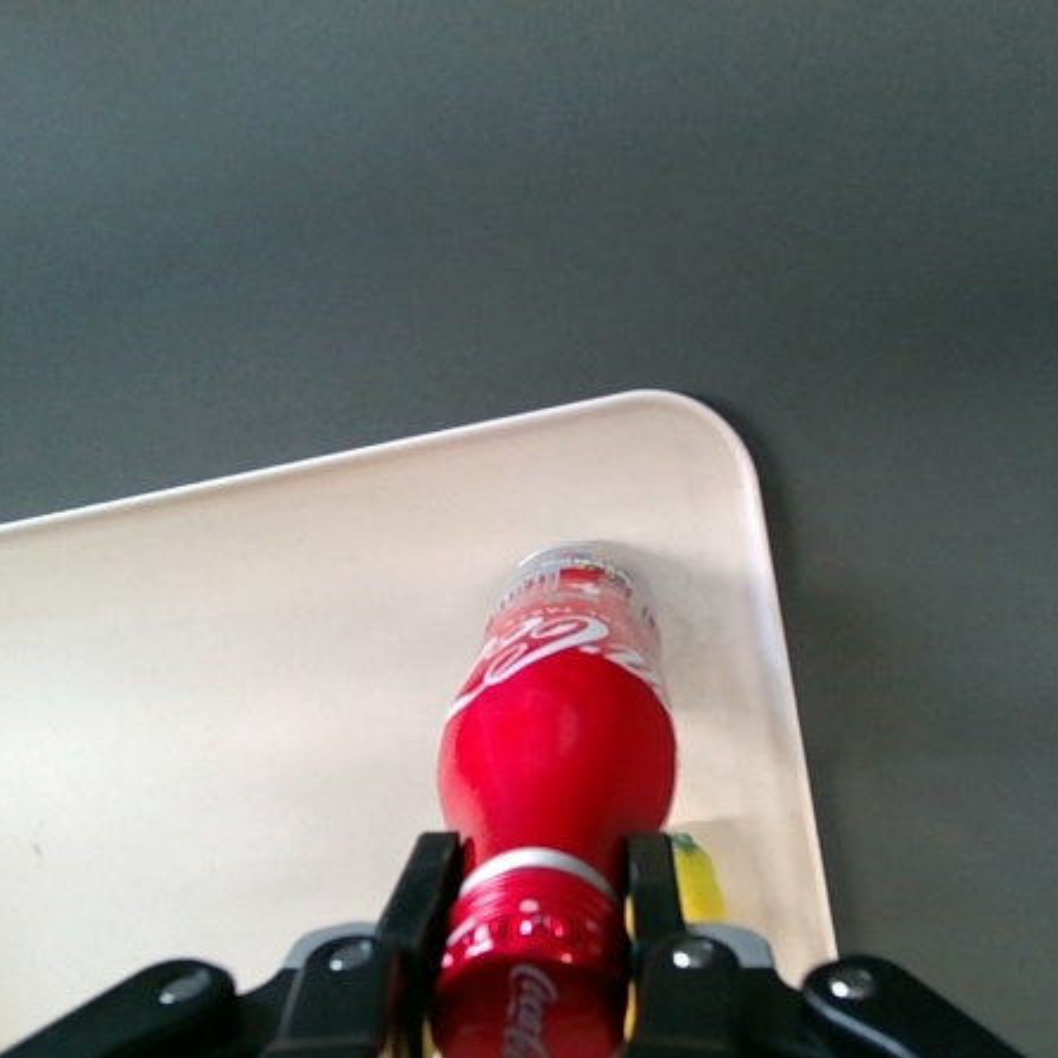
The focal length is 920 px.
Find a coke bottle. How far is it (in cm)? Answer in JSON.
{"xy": [556, 769], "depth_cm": 15.2}
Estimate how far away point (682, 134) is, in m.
0.28
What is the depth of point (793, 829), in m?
0.31
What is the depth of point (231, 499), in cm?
32.6
